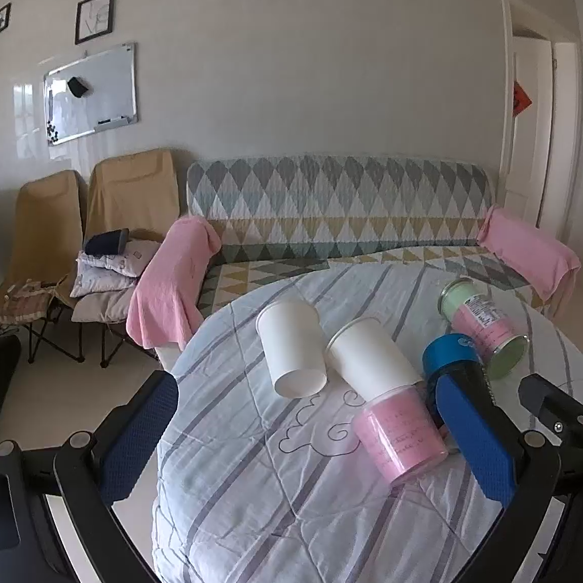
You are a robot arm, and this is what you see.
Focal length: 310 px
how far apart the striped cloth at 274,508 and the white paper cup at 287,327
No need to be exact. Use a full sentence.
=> The vector from the striped cloth at 274,508 to the white paper cup at 287,327 has a length of 0.18 metres.
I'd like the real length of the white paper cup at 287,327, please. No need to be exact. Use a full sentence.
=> The object referred to as the white paper cup at 287,327 is roughly 0.10 metres long.
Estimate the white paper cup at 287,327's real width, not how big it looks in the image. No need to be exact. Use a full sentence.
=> Side to side, the width of the white paper cup at 287,327 is about 0.06 metres.
